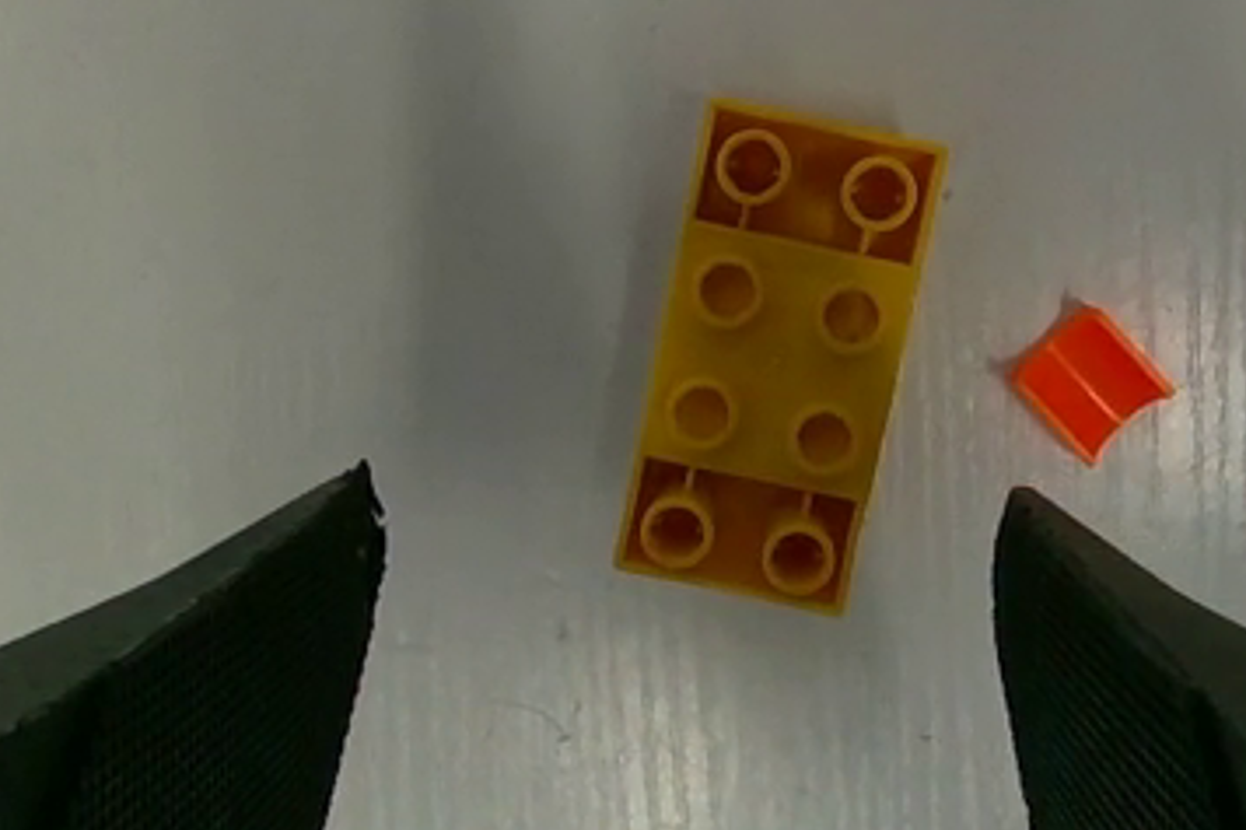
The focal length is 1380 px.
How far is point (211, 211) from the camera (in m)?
0.20
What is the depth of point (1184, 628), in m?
0.10
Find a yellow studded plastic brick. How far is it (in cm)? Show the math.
Position in the image: (778, 355)
Edge pixels: (727, 589), (829, 123)
Span in the image = sqrt((829 - 727)**2 + (589 - 123)**2) = 477 px
Actual span ~ 6.2 cm
Distance = focal length * actual span / span in the image = 1380 * 6.2 / 477 = 17.9 cm
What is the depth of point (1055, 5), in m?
0.19
